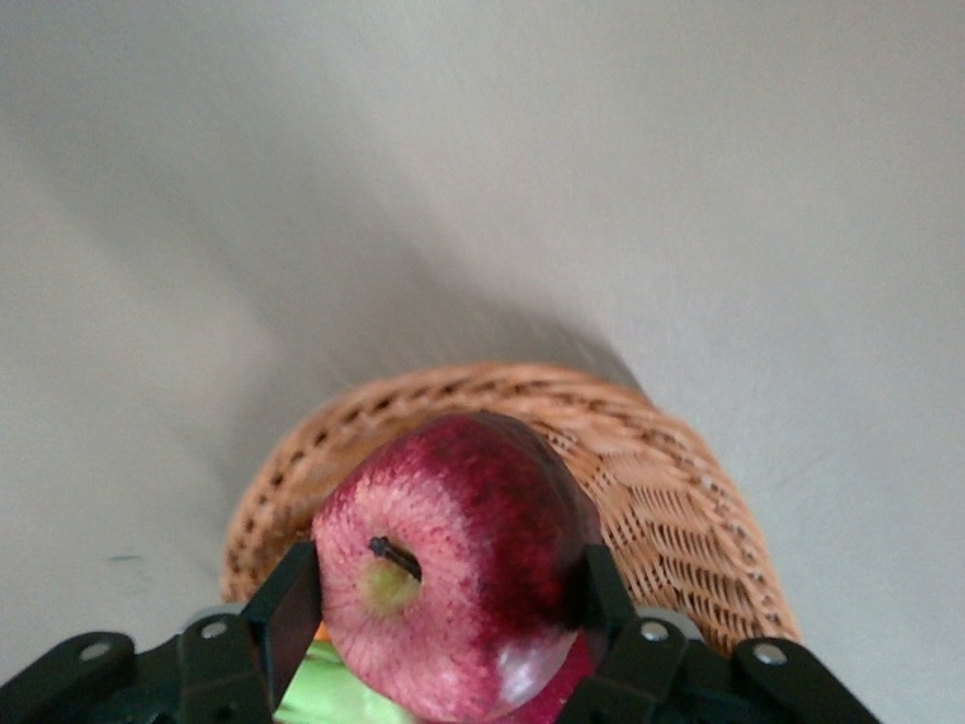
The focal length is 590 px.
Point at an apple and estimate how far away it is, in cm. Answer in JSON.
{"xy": [454, 536], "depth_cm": 12.6}
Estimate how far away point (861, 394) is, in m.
0.297
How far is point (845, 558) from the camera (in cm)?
32.0
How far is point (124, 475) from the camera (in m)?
0.309
